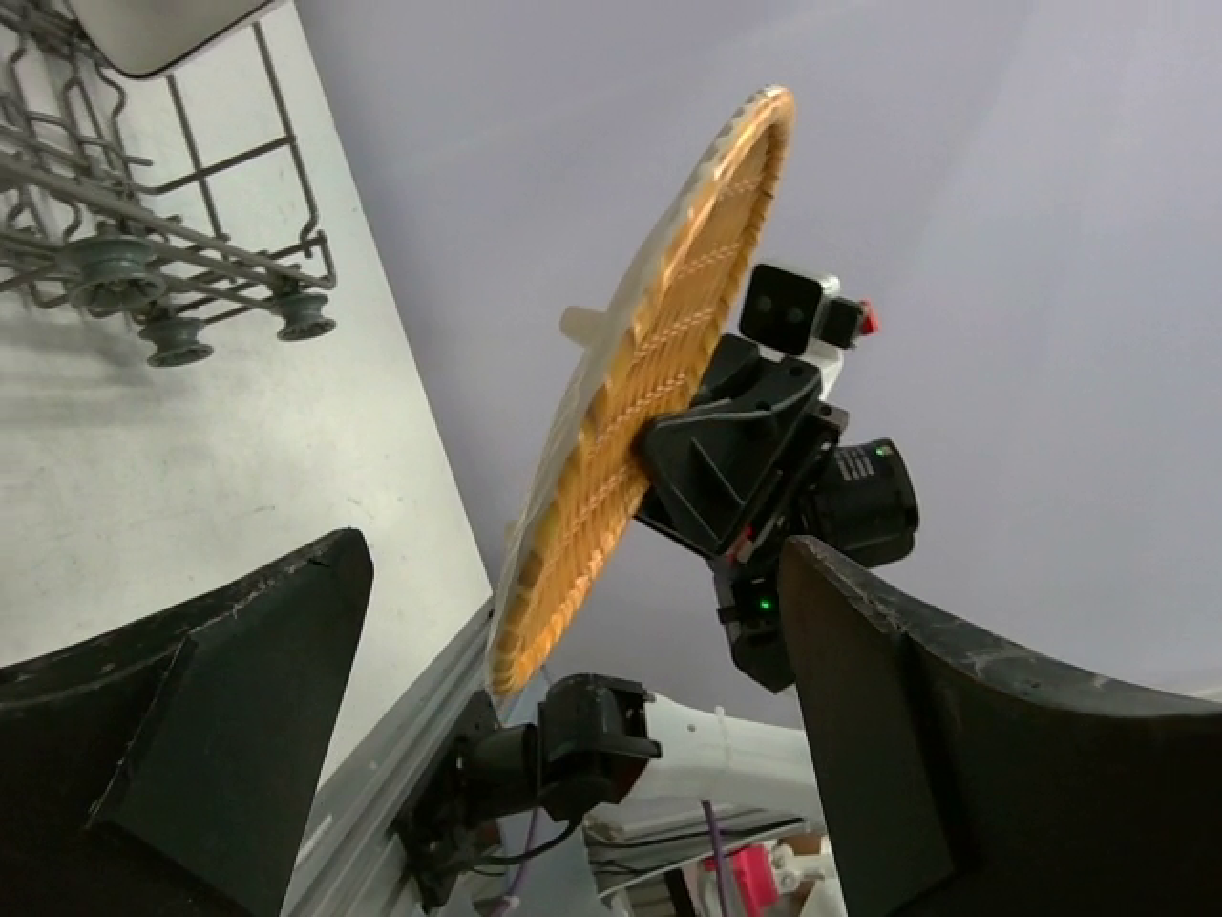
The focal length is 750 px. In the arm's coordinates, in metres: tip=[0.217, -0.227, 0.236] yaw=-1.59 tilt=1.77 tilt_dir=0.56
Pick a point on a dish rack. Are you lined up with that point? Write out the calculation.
Dish rack: at (90, 243)
Spot straight below the gripper: (538, 560)
Gap right in the picture ≈ -0.113 m
Gap up in the picture ≈ 0.117 m
Picture right, in the arm's axes = (cos(yaw), sin(yaw)) = (cos(-1.59), sin(-1.59)) = (-0.019, -1.000)
Picture up, in the arm's axes = (-sin(yaw), cos(yaw)) = (1.000, -0.019)
Move = gap right × picture right + gap up × picture up = -0.113 × (-0.019, -1.000) + 0.117 × (1.000, -0.019) = (0.119, 0.111) m
New position = tip + move = (0.217, -0.227) + (0.119, 0.111) = (0.336, -0.116) m
Distance to move = √(0.119² + 0.111²) = 0.163 m
Lined up (within 0.02 m)? 0.163 ≥ 0.02, so no
